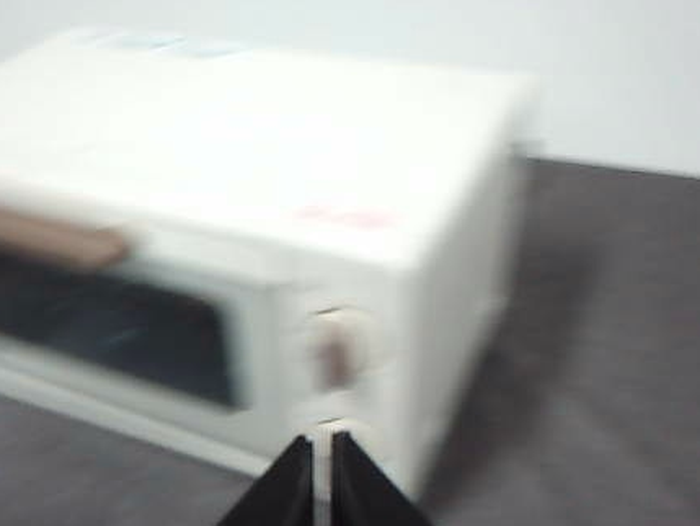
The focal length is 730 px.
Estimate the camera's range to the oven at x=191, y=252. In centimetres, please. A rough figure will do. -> 36 cm
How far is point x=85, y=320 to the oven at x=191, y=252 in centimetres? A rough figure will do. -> 14 cm
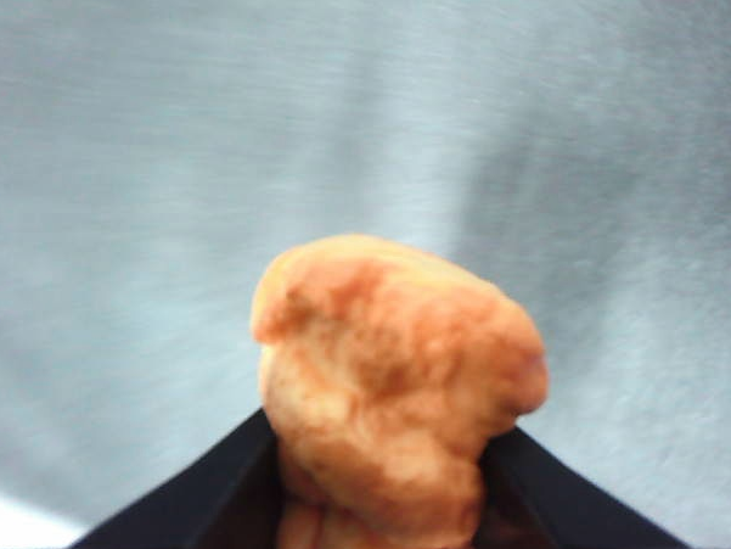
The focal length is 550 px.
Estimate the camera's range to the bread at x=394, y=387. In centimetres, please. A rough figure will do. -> 8 cm
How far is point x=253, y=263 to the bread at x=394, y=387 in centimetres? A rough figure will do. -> 16 cm
